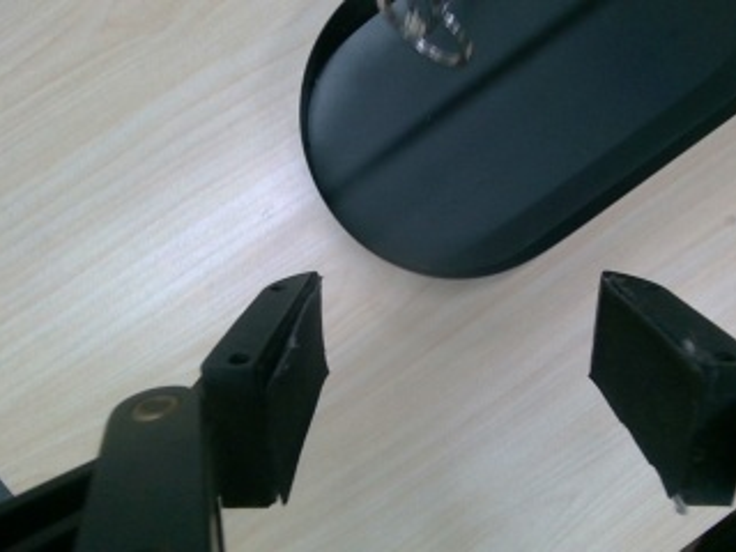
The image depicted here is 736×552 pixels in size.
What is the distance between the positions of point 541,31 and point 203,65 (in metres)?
0.177

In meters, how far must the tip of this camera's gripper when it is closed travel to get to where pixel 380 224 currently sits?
0.158

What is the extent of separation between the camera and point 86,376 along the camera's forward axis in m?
0.270

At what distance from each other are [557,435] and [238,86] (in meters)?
0.257

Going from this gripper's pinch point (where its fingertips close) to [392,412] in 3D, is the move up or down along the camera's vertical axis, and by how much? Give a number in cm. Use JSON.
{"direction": "down", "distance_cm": 6.7}

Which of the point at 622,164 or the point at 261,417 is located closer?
the point at 261,417

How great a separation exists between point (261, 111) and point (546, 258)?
0.170 meters

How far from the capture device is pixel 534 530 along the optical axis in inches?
11.02

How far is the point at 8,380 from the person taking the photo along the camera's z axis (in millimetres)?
270

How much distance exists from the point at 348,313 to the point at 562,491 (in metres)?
0.161

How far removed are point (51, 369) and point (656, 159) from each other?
1.118 ft

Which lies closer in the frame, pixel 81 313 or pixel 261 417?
pixel 261 417

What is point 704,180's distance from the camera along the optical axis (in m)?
0.266

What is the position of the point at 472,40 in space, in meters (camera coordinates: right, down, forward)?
(0.055, -0.124, 0.257)

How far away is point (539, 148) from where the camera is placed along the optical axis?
0.863 feet

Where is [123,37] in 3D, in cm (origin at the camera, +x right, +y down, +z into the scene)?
(-12.1, -11.8, 25.8)

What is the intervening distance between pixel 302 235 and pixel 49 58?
0.149 metres

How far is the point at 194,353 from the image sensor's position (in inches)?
10.62

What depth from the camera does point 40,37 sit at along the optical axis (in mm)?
258

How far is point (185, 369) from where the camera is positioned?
10.64 inches

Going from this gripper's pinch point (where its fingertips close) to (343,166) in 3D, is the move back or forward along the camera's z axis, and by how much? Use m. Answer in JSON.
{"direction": "forward", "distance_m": 0.150}

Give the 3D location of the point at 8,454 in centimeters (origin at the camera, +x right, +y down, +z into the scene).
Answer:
(-18.5, 9.2, 27.3)

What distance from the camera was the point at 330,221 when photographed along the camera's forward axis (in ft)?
0.870

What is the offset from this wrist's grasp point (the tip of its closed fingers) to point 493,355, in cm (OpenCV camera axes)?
(5.0, 3.6, 16.0)
